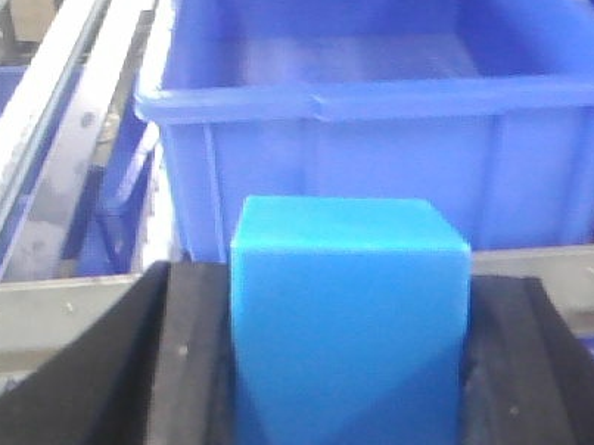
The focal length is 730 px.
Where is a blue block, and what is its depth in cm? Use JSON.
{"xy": [351, 286], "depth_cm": 9.9}
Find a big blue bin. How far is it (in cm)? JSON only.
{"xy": [367, 49], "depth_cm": 93.4}
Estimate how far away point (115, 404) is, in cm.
7.9
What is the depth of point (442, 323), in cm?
10.3
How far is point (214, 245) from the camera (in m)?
0.574
